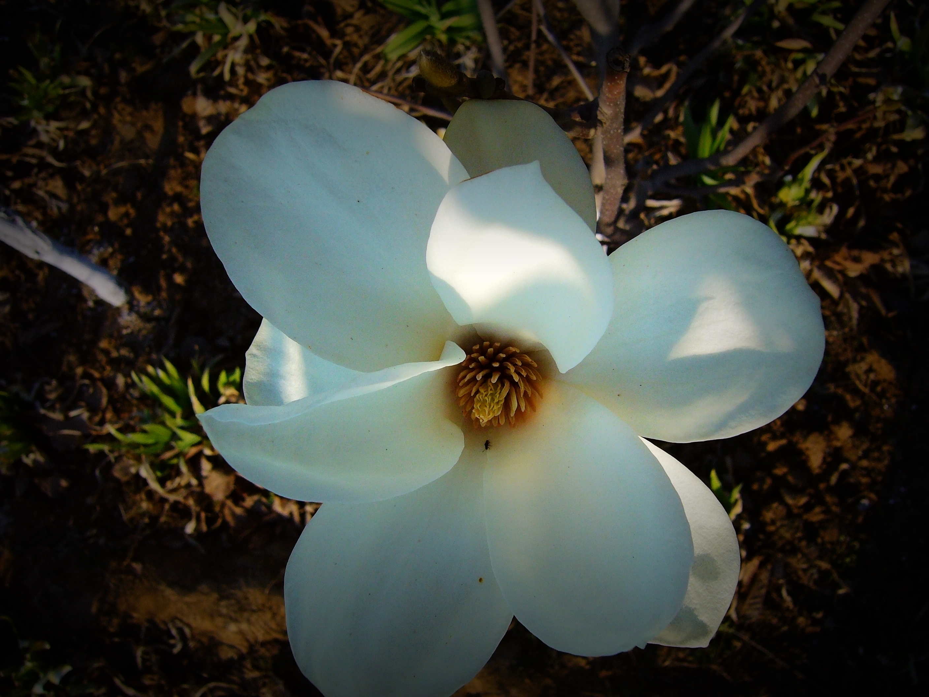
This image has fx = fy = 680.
farthest of the green sprout at (174, 414) and the shaded white petal at (332, 220): The green sprout.
viewer distance to the thin twig at (612, 138): 18 cm.
the flower center at (497, 384)-to-point (130, 582) depth gap: 14 cm.
point (353, 28) camera distance: 36 cm.
closest between point (553, 515) and point (207, 117): Point (553, 515).
range the green sprout at (174, 414) to the flower center at (497, 384): 20 cm.
spatial distance the thin twig at (612, 138) to the shaded white petal at (332, 220): 8 cm.
point (353, 28) → point (130, 582) length: 30 cm.
